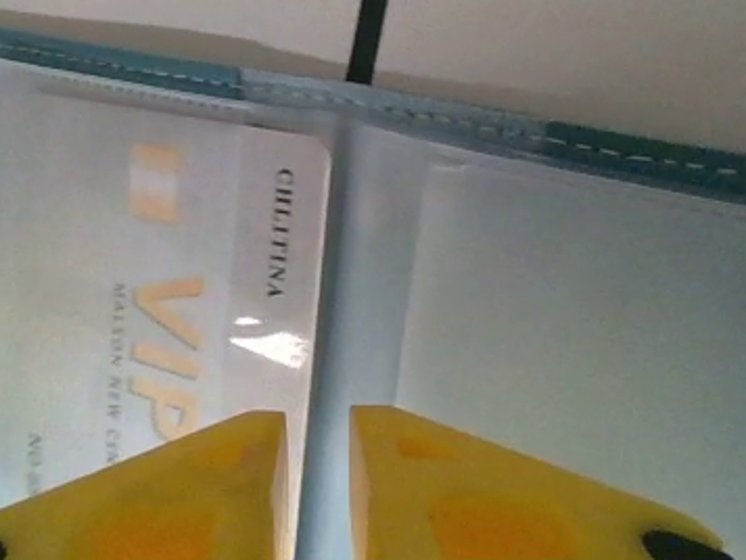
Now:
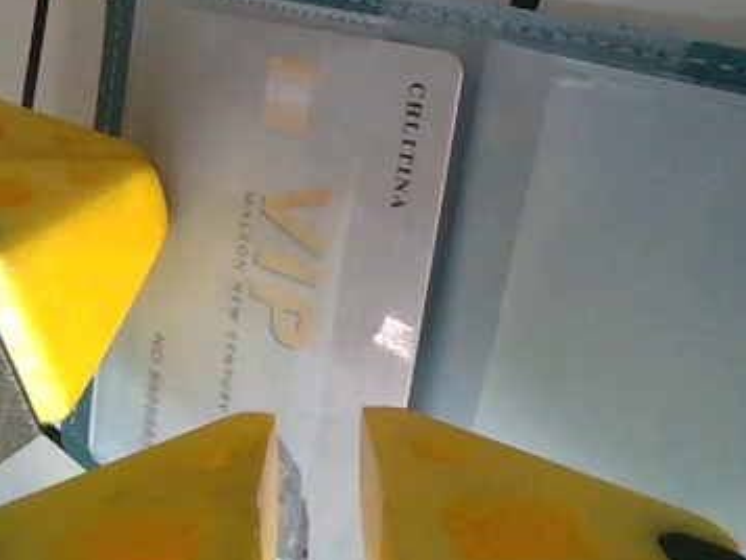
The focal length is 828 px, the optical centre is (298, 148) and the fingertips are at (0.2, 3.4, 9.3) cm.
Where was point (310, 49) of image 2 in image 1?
[172, 135]
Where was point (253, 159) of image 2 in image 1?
[122, 250]
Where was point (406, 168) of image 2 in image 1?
[280, 255]
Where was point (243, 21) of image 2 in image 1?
[100, 107]
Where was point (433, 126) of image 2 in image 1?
[305, 213]
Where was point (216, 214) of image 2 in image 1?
[87, 307]
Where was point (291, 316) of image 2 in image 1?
[174, 411]
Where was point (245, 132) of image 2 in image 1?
[111, 222]
